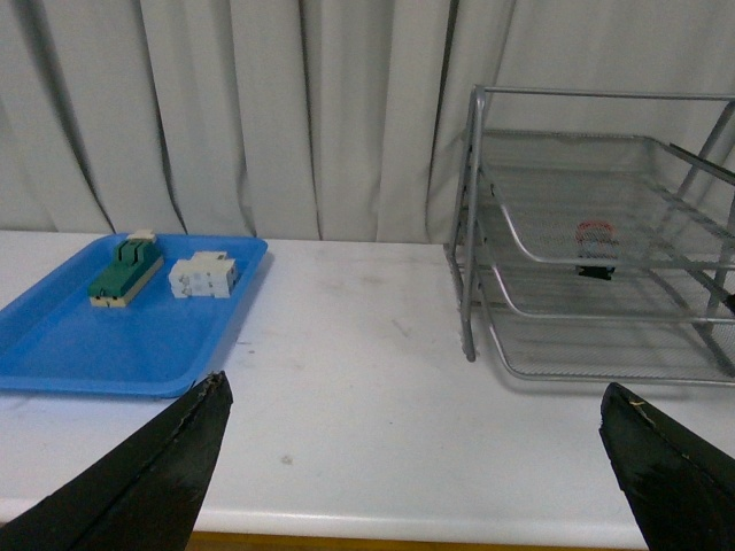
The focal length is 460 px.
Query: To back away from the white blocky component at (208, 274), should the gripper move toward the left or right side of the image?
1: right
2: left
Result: 1
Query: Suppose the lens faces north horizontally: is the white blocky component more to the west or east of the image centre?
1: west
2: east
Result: 1
